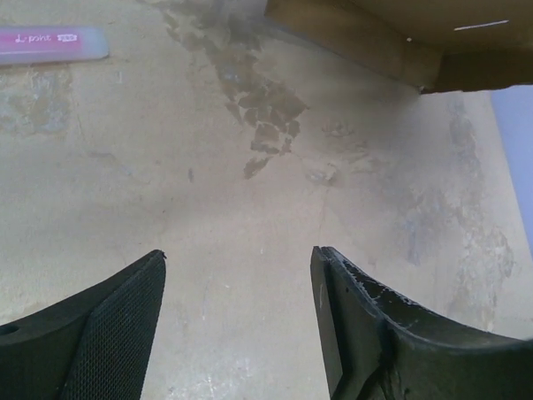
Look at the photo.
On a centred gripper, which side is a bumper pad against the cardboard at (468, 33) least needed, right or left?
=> left
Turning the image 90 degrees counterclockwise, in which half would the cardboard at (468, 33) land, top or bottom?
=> top
